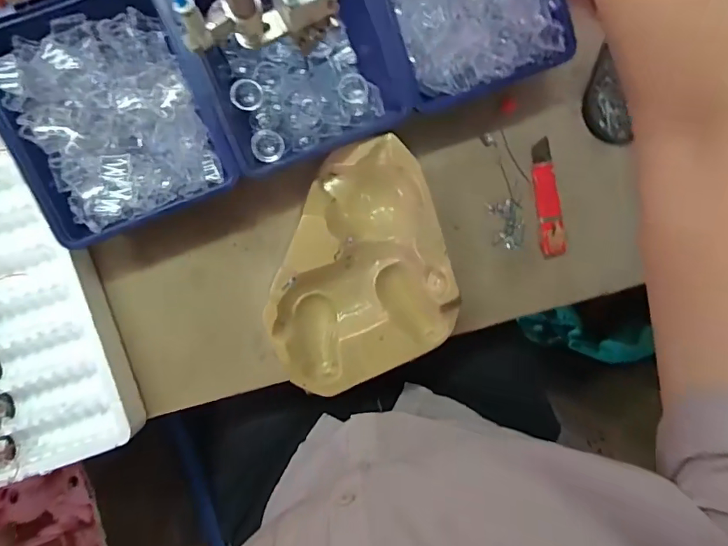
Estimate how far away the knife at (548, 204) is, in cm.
43.7
